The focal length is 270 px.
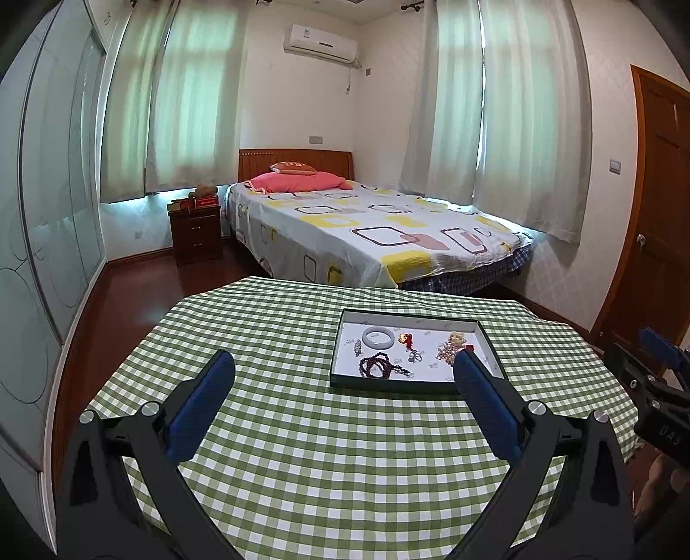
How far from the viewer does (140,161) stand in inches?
62.91

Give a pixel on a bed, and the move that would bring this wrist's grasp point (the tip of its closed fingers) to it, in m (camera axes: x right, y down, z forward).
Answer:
(367,232), offset (0.088, -0.219, 0.930)

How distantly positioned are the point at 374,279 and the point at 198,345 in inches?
21.23

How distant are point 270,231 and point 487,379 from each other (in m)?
1.47

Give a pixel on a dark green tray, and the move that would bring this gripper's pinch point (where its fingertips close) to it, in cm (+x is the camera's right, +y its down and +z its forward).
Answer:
[401, 386], offset (9.5, 14.7, 28.3)

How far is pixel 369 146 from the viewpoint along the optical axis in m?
2.76

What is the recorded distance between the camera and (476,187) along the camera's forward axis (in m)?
1.83

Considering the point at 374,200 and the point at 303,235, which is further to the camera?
the point at 374,200

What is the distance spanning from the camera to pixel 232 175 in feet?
7.22

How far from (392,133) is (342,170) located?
78.0 centimetres

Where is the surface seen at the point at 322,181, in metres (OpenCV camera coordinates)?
(-0.213, -0.894, 2.346)

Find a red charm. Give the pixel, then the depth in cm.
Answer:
(408, 340), 55.9 cm

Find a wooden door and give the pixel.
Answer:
[656, 223]

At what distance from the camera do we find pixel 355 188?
2.58m

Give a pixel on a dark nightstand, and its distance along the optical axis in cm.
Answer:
(196, 234), 197.9 cm

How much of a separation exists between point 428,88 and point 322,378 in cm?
244.6

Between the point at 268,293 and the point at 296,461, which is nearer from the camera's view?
the point at 296,461

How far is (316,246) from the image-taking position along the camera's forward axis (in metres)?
1.06

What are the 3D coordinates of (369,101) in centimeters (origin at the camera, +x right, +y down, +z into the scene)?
(27.5, -202.8, 255.6)

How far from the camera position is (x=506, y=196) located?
1.59 meters

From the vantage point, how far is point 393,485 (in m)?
0.27

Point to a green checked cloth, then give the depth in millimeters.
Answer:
(302, 431), 344 millimeters
